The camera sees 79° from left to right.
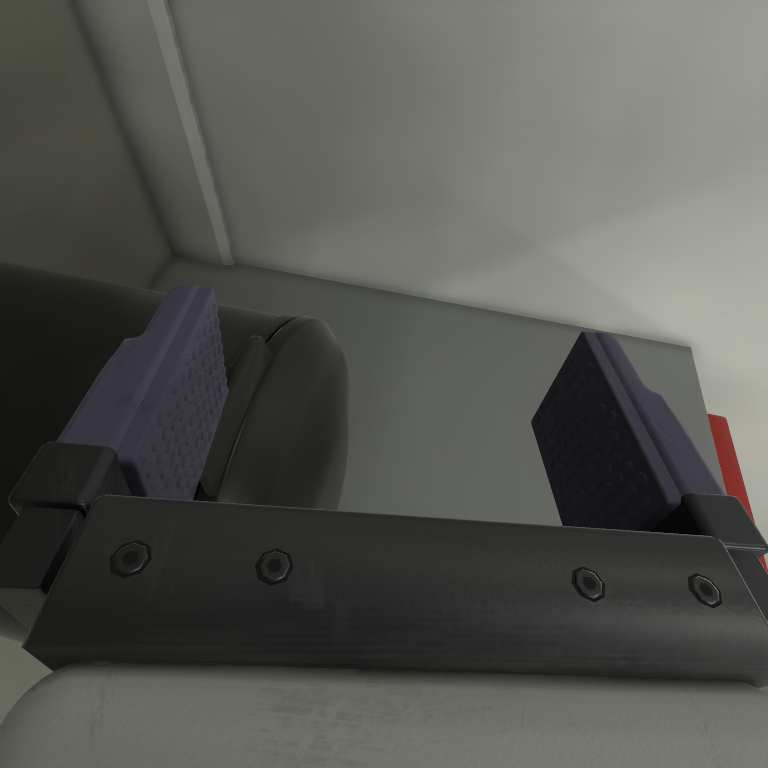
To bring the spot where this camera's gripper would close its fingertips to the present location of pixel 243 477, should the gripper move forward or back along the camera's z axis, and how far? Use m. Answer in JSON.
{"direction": "forward", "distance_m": 0.082}

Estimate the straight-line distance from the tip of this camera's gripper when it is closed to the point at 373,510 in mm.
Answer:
396

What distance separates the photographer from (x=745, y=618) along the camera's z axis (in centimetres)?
6.4

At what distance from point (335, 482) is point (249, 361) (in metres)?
0.136

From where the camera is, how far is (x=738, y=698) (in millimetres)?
57

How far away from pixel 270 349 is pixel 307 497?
0.283ft

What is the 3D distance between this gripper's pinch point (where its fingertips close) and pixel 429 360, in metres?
0.503

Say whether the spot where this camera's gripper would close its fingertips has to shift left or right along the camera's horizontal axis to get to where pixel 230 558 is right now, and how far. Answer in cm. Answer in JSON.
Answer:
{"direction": "left", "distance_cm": 2.3}

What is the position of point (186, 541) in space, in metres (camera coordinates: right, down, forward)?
(-0.026, 0.021, 0.060)

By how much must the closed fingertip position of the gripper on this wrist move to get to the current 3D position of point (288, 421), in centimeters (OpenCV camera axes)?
(-5.2, 2.5, 10.6)

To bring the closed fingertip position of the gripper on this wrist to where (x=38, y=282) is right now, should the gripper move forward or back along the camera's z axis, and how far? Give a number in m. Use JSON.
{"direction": "forward", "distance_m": 0.154}

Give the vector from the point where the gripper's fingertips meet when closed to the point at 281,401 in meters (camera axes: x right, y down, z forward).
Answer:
(-0.055, 0.015, 0.105)

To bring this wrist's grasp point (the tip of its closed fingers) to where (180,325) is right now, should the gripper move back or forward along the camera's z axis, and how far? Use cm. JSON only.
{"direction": "back", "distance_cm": 3.0}

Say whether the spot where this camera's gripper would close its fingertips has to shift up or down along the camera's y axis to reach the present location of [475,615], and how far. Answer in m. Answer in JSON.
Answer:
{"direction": "down", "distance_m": 0.036}

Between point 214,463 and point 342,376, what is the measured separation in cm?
14.3

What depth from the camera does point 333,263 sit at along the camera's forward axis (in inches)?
27.33

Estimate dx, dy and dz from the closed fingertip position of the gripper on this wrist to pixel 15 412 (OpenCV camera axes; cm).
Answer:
(-18.0, 2.0, 9.1)

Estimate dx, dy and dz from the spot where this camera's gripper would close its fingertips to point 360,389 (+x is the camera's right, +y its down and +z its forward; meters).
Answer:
(-0.033, 0.013, 0.465)

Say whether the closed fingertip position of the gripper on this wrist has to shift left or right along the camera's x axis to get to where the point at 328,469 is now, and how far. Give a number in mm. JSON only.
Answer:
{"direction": "left", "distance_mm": 38}

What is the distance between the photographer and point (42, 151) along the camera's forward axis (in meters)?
0.478
